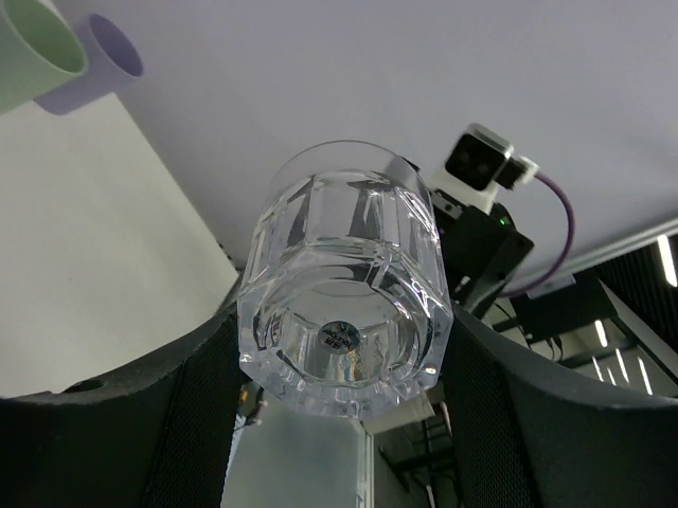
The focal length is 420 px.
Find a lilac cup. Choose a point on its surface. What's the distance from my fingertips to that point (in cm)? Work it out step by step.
Where the fingertips would meet: at (340, 308), depth ≈ 14.9 cm
Lilac cup: at (117, 66), depth ≈ 50.5 cm
Forward = object depth - fingertip depth = 50.5 - 14.9 = 35.6 cm
Right of the fingertips ≈ -27.9 cm
Down from the fingertips ≈ -25.2 cm
Distance = √(forward² + right² + down²) = √(35.6² + (-27.9)² + (-25.2)²) = 51.8 cm
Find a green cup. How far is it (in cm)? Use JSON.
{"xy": [27, 64], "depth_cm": 39.6}
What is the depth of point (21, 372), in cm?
38.3
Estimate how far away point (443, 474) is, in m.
3.78
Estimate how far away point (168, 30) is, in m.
0.72
